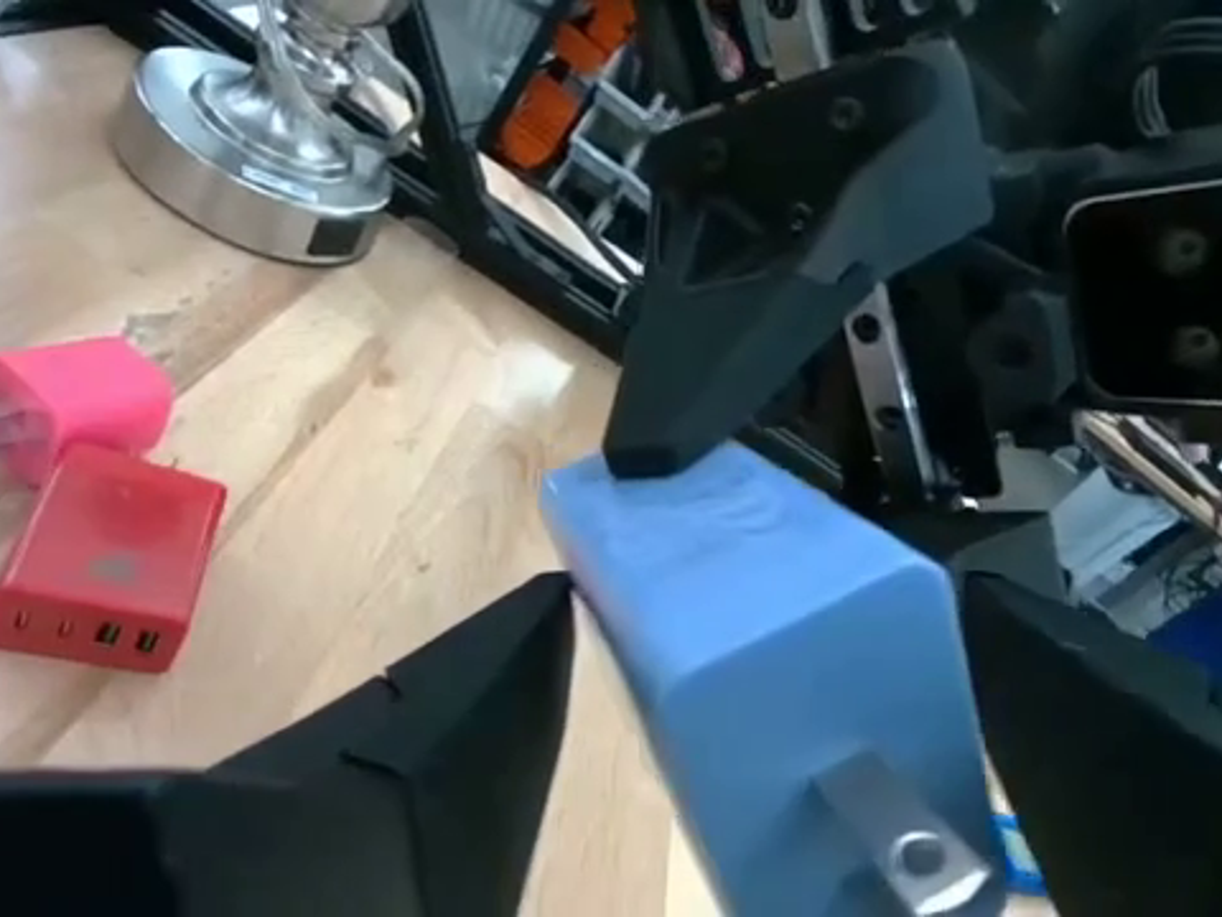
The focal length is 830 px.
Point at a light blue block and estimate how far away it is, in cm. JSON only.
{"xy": [772, 612], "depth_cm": 7.8}
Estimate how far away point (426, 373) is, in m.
0.396
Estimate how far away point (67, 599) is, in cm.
19.9
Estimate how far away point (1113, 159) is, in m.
0.158
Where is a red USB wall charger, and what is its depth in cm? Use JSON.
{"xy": [95, 594], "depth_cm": 20.3}
